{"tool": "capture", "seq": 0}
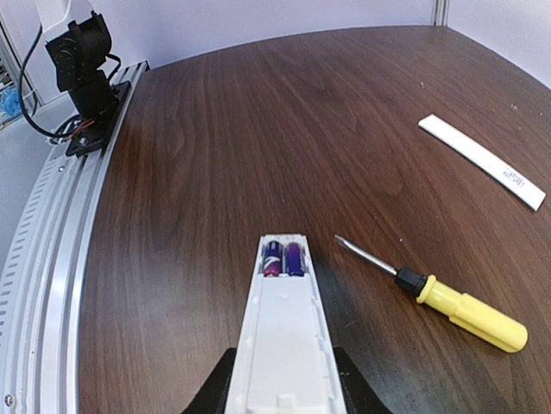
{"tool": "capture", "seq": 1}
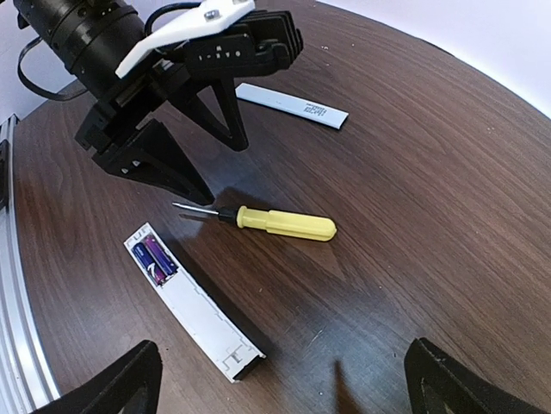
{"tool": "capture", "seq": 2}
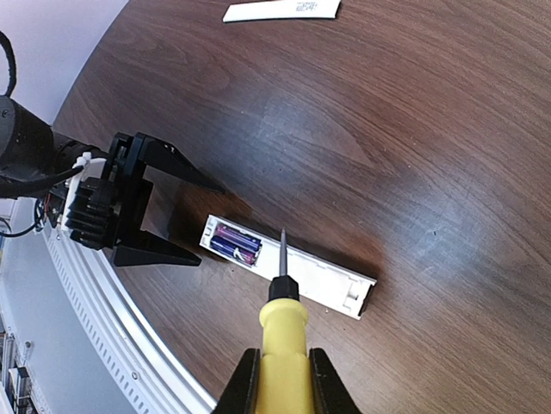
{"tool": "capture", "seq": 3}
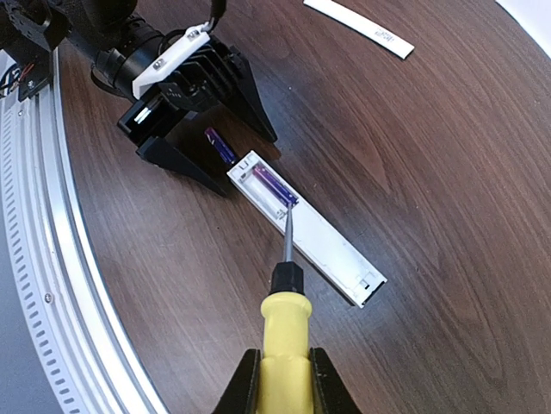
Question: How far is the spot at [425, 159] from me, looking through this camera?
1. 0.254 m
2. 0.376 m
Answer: 1

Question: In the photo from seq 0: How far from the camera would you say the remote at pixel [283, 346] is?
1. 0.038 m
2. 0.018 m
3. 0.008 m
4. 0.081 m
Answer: 4

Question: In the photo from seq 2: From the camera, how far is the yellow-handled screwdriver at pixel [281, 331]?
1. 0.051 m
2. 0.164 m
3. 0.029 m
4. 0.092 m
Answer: 4

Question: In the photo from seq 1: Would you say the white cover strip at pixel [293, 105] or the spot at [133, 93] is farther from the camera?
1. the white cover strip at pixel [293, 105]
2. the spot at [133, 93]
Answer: 1

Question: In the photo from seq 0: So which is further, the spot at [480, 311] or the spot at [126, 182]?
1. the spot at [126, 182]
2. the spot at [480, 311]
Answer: 1

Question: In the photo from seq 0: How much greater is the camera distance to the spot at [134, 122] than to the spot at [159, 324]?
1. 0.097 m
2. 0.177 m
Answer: 2

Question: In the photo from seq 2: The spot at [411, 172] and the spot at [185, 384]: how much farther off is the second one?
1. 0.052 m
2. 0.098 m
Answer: 1

